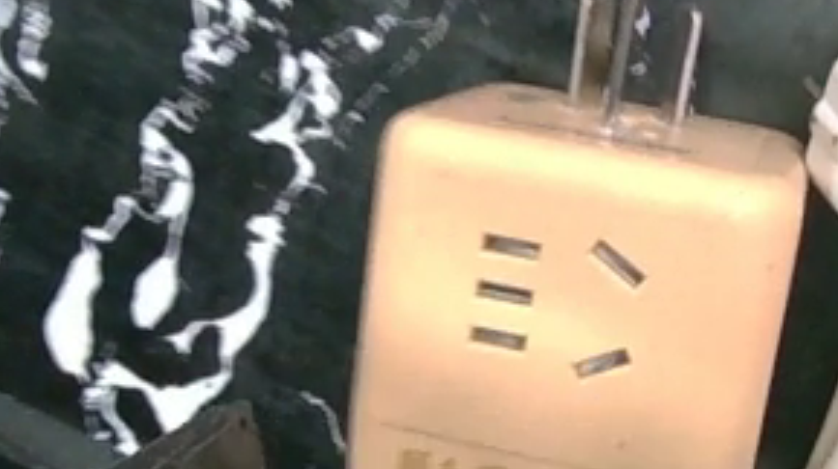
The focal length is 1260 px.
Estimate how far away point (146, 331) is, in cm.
24.4
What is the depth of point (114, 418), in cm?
25.0
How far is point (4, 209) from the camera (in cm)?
24.4
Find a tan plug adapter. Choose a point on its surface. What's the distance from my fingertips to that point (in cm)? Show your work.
Where the fingertips would meet: pixel (563, 434), depth ≈ 14.9 cm
Tan plug adapter: pixel (581, 215), depth ≈ 16.3 cm
Forward = object depth − fingertip depth = 16.3 − 14.9 = 1.4 cm
Right of the fingertips ≈ 0.2 cm
Down from the fingertips ≈ -2.6 cm
Straight-line distance = √(forward² + right² + down²) = √(1.4² + 0.2² + (-2.6)²) = 3.0 cm
